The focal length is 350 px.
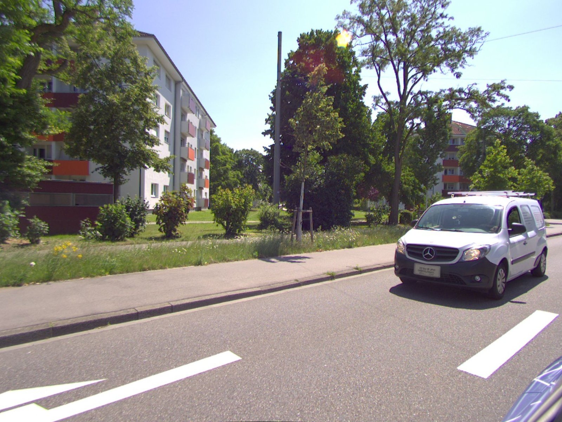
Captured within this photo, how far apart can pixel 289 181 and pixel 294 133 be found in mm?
5773

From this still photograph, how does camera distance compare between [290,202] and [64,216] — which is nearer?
[64,216]

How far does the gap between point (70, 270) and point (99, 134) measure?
50.4 ft

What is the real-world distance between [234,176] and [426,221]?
211 ft

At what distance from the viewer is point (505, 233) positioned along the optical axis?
20.7ft

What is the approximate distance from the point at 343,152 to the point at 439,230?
1521 cm

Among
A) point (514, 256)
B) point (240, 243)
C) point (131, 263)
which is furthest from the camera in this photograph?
point (240, 243)

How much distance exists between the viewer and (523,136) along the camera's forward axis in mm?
43192

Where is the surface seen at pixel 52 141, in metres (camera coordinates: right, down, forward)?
(-18.73, -5.44, 27.72)

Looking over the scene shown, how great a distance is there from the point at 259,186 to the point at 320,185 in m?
62.6

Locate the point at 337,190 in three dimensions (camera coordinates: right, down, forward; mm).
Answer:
(2915, -1040, 18360)

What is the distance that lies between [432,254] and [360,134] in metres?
18.0

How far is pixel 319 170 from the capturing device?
19110mm

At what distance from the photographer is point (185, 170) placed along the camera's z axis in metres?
39.9

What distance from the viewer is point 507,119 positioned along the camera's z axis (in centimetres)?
4514

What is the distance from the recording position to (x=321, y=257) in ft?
31.6

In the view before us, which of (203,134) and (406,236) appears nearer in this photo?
(406,236)

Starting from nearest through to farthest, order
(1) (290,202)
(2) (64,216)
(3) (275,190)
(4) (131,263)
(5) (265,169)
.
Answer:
(4) (131,263), (2) (64,216), (1) (290,202), (3) (275,190), (5) (265,169)

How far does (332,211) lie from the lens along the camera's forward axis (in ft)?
60.2

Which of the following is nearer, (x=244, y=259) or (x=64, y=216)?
(x=244, y=259)

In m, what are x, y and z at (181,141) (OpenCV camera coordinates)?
(-11.28, -7.63, 39.01)

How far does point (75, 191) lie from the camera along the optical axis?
1449 centimetres

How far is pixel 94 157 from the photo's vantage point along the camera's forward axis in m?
18.4
